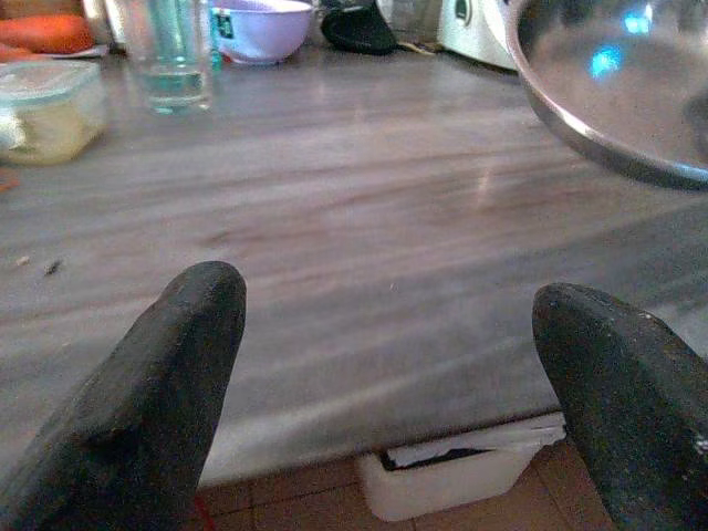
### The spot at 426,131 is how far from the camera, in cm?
37.1 cm

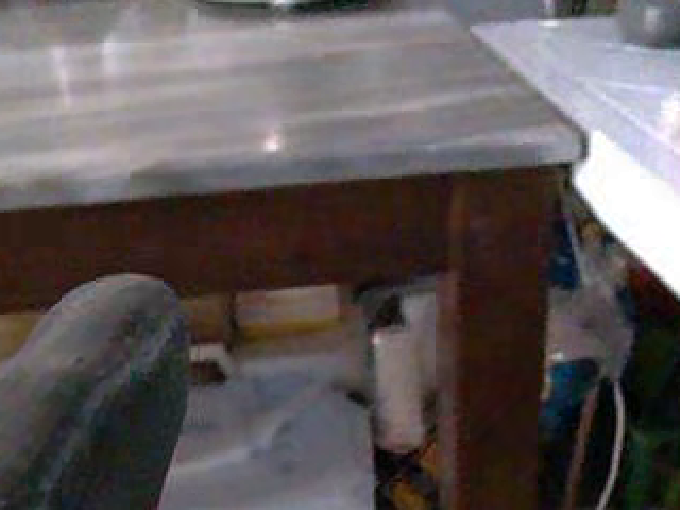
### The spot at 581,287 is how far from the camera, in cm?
88.4 cm

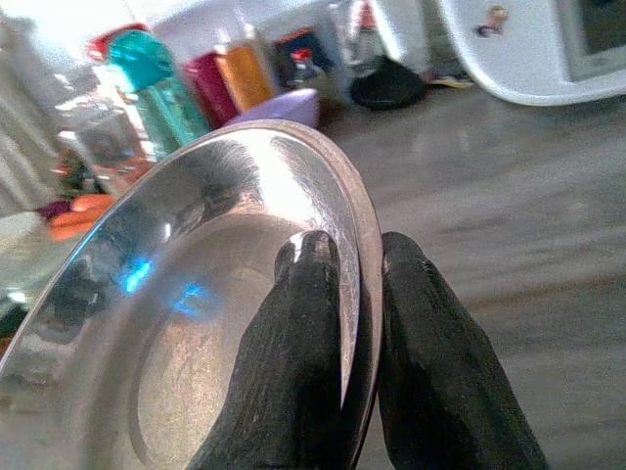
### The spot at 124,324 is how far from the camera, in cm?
18.0 cm

